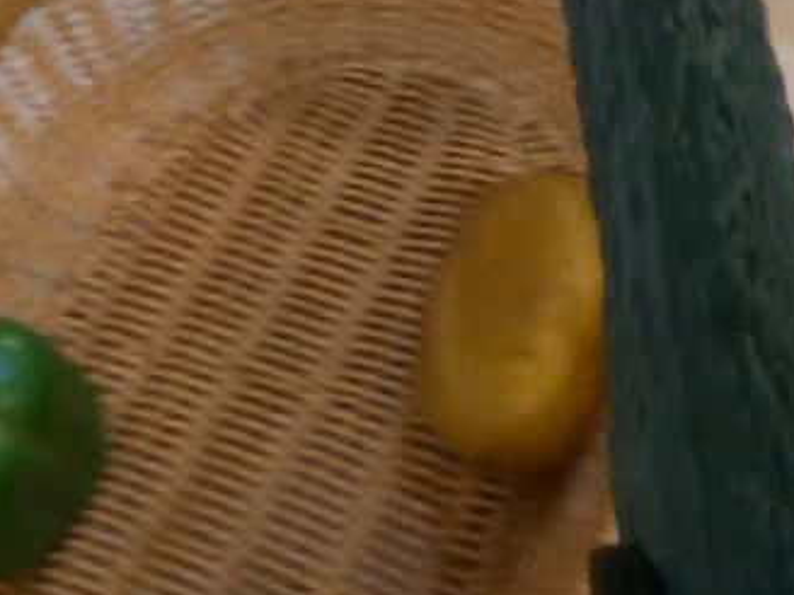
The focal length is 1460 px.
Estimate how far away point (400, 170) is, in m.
0.492
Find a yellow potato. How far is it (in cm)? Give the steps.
Location: (516, 313)
Opposite edges: (513, 180), (513, 470)
Span in the image = 470 − 180 = 290 px
Physical span ≈ 8.4 cm
Depth = focal length × physical span ÷ span in the image = 1460 × 8.4 ÷ 290 = 42.3 cm
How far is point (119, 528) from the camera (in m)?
0.440
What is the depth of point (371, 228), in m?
0.484
